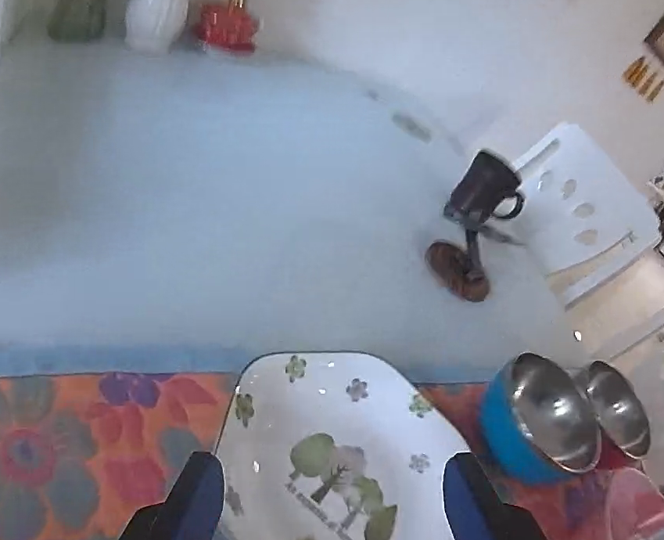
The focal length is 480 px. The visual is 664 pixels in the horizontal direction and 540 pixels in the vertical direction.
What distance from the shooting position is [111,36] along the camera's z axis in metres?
0.637

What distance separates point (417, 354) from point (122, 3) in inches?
26.01

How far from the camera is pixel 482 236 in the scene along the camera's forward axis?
68.5cm

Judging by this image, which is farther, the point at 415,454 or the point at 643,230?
the point at 643,230

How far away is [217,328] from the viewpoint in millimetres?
359

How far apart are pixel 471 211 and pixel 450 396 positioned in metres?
0.356

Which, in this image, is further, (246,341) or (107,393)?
(246,341)

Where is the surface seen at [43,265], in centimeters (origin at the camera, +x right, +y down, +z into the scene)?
(-22.3, -1.0, 32.5)

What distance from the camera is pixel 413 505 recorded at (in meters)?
0.307

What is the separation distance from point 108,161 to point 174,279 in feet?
0.547

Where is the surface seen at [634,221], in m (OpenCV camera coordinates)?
(0.581, -0.114, 0.795)

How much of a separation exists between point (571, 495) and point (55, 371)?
0.460m

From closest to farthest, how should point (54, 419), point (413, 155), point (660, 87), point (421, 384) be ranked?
1. point (54, 419)
2. point (421, 384)
3. point (413, 155)
4. point (660, 87)

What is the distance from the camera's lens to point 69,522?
20.7cm

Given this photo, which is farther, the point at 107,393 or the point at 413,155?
the point at 413,155

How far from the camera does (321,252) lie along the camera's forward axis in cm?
48.4

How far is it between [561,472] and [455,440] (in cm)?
9.5

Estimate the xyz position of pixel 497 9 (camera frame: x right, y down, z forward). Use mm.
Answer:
(348, -569, 880)

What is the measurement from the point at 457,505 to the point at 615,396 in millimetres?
467

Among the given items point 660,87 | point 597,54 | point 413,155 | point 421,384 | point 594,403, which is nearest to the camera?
point 421,384

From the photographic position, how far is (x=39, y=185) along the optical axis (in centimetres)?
37.7

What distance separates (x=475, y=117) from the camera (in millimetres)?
1111

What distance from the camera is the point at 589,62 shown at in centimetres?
103.7
